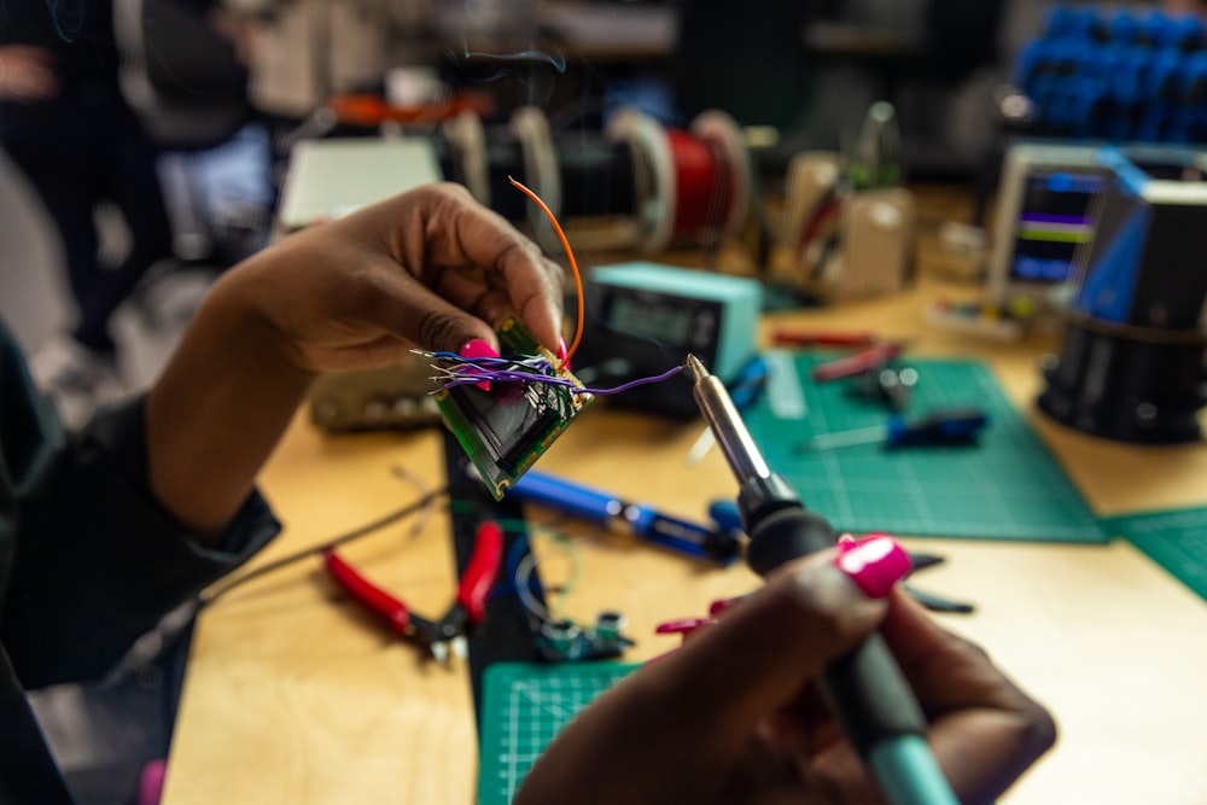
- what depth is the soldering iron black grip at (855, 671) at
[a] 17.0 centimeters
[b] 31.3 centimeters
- b
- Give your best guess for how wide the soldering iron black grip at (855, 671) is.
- 1.8 centimeters.
